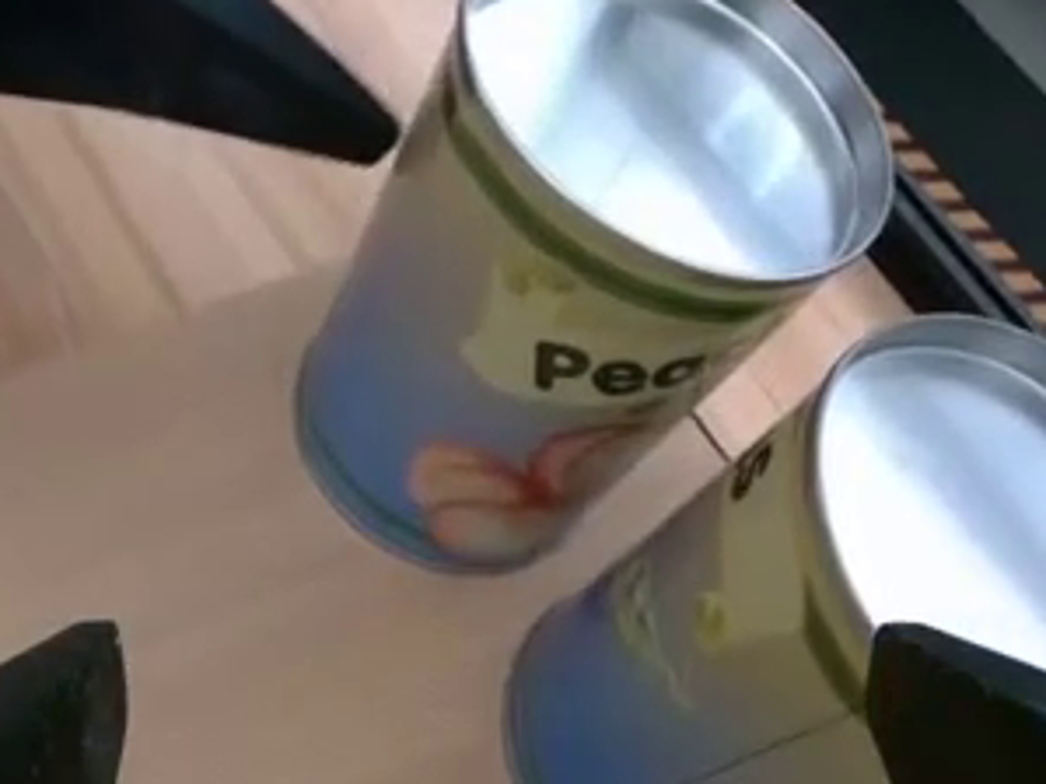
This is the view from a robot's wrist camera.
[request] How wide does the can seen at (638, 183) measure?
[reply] The width of the can seen at (638, 183) is 5.9 cm.
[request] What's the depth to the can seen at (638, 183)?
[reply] The z-distance from the camera to the can seen at (638, 183) is 14.8 cm.
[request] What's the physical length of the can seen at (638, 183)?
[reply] Judging from the image, the can seen at (638, 183) is about 11.5 cm long.
